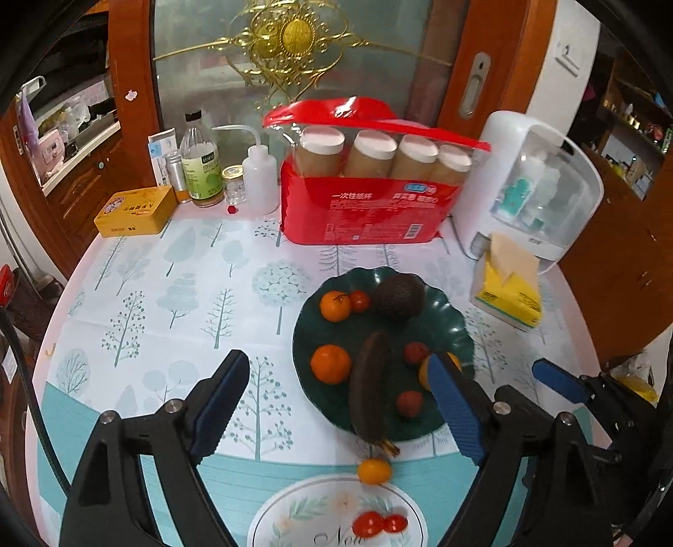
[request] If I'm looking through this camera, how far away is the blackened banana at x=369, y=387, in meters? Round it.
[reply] Its depth is about 0.25 m.
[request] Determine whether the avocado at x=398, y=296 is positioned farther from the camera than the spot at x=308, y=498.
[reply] Yep.
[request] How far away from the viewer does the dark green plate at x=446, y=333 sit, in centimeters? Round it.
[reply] About 34 cm from the camera.
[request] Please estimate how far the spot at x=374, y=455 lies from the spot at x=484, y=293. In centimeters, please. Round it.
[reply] Estimated: 29 cm.
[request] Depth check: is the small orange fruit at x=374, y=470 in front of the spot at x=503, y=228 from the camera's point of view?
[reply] Yep.
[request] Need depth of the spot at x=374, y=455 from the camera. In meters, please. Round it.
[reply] Roughly 0.25 m from the viewpoint.
